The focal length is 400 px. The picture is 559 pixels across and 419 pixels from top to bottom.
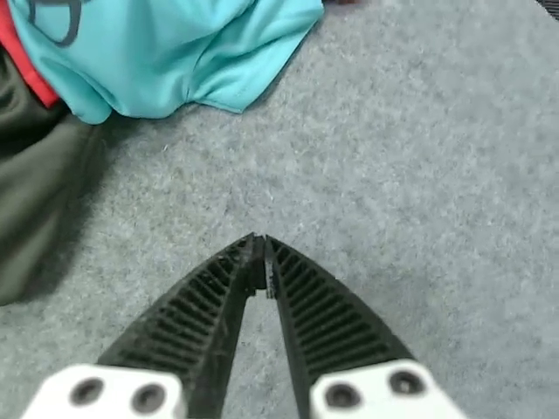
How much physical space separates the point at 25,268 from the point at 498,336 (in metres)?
0.31

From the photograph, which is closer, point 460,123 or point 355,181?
point 355,181

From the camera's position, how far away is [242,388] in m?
0.23

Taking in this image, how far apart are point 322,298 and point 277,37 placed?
223 millimetres

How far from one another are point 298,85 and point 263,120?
0.04 metres

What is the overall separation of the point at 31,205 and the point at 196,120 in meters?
0.11

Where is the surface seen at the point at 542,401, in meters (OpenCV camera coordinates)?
(0.199, 0.147, 0.291)

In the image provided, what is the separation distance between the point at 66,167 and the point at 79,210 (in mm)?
34

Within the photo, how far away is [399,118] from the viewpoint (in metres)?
0.30

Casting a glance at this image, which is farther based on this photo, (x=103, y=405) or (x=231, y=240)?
(x=231, y=240)

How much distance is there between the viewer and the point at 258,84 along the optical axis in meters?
0.26

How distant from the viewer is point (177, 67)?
0.23m

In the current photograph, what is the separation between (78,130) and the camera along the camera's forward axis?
0.684 feet

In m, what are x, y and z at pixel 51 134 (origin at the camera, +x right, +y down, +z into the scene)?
(-0.114, -0.035, 0.203)

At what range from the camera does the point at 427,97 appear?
315mm

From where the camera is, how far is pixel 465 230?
300mm

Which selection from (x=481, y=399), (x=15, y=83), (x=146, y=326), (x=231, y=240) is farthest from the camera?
(x=481, y=399)

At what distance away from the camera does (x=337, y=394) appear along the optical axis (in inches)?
2.97

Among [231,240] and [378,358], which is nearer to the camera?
[378,358]

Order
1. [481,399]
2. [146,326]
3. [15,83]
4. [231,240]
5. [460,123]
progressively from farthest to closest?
[460,123] → [481,399] → [231,240] → [15,83] → [146,326]

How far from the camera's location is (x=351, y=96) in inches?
11.62

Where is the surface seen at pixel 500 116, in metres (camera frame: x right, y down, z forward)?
(0.189, -0.074, 0.334)

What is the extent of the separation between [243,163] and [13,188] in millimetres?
127
